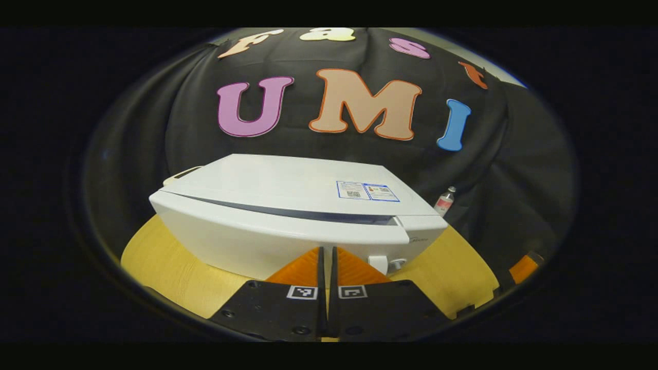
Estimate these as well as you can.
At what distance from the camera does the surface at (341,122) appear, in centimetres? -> about 46.7 cm
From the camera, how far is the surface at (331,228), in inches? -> about 5.7 in
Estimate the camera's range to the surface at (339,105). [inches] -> about 17.3 in
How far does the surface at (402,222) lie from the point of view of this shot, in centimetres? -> about 16.1 cm
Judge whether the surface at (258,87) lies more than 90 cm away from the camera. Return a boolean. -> false
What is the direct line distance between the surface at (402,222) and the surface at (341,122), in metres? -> about 0.412 m
